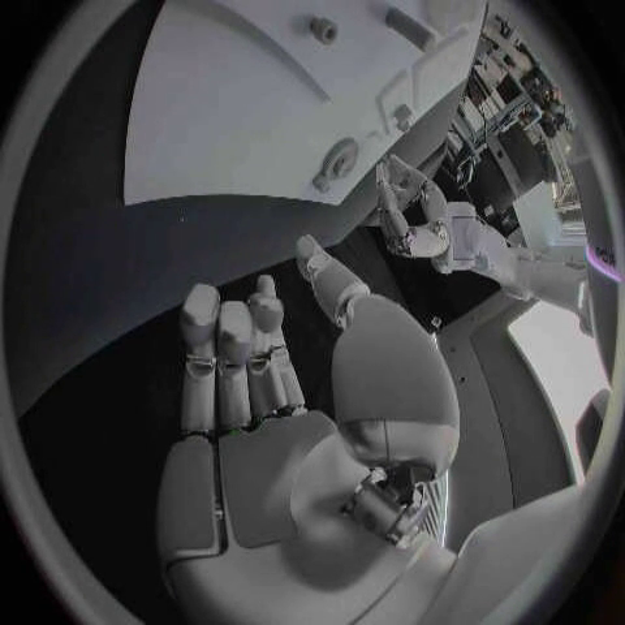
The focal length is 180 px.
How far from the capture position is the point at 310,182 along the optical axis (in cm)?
24.2

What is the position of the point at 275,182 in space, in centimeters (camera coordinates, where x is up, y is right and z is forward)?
(13.0, -4.1, 19.5)

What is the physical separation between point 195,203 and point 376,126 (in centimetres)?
26.6

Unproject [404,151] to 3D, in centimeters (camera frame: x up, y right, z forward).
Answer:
(33.3, 25.0, 34.1)

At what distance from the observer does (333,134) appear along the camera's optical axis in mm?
174

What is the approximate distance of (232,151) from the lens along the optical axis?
120mm

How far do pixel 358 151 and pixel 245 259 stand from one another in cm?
25.5

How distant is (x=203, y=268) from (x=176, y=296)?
58mm

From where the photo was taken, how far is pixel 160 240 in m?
0.137

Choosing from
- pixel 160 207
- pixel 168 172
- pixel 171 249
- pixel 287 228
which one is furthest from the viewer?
pixel 287 228

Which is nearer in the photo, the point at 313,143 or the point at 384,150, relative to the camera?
the point at 313,143

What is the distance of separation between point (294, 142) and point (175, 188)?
0.126 meters

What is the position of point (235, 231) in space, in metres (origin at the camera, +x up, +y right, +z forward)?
(0.093, -0.105, 0.228)

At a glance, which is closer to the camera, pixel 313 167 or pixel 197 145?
pixel 197 145

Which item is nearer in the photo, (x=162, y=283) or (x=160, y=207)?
(x=160, y=207)

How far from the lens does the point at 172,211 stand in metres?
0.127

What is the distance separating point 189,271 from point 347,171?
27.4 cm

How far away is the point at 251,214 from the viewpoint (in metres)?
0.227

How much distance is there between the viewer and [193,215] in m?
0.152

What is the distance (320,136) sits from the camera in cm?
16.6

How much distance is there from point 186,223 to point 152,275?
71 millimetres

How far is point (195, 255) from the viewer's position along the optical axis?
20.2cm

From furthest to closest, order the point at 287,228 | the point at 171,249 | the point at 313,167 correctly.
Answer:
the point at 287,228
the point at 313,167
the point at 171,249
